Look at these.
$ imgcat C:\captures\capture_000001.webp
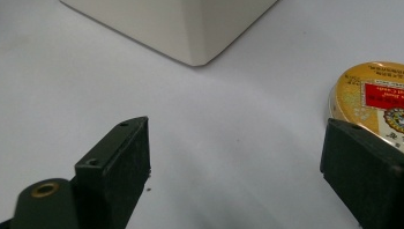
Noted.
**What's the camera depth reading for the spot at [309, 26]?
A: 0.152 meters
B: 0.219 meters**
B

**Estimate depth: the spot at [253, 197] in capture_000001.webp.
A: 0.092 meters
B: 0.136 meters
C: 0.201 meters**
B

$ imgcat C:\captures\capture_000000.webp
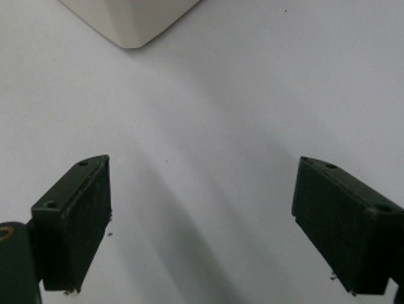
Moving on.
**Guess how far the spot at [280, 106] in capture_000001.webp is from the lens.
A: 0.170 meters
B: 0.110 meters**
A

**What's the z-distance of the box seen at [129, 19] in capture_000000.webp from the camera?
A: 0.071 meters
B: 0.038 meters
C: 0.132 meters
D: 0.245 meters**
C

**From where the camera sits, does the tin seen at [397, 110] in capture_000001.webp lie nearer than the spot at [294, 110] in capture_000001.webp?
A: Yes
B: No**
A

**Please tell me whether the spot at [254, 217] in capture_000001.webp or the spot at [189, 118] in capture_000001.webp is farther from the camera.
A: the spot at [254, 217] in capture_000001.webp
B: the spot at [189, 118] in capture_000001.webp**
B

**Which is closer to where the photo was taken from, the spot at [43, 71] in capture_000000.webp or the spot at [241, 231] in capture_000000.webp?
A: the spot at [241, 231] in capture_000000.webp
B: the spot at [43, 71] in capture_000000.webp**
A

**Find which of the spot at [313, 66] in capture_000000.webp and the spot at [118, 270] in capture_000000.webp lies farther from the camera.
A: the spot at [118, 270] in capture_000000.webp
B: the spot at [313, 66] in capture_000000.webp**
B

